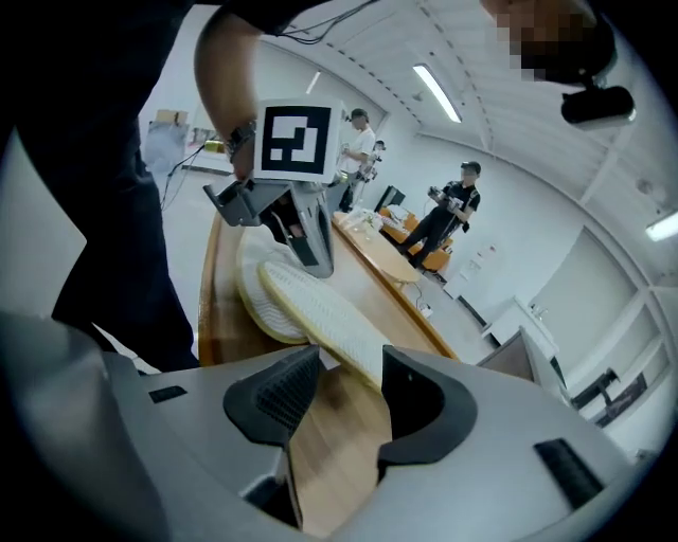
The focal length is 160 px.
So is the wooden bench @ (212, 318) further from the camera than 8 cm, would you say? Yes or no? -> Yes.
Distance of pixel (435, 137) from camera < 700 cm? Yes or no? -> Yes.
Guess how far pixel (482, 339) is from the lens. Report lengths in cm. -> About 181.4 cm.
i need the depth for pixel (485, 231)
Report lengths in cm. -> About 223.7 cm.
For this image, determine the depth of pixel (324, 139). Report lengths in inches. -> About 3.8 in.
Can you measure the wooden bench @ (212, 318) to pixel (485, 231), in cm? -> About 339.7 cm.
